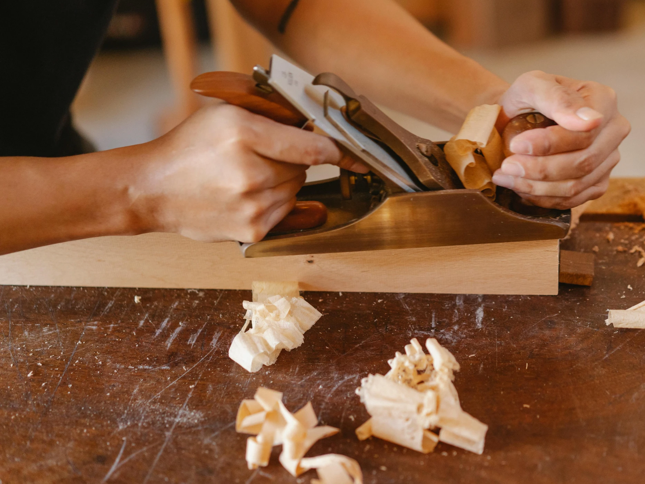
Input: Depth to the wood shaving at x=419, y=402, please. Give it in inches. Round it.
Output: ~22 inches.
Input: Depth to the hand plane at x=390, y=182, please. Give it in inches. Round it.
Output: ~25 inches.
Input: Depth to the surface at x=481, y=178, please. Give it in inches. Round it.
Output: ~26 inches.
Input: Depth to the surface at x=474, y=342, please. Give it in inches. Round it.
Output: ~25 inches.
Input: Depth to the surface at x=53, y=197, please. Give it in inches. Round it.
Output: ~24 inches.
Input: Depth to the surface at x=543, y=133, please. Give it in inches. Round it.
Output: ~25 inches.
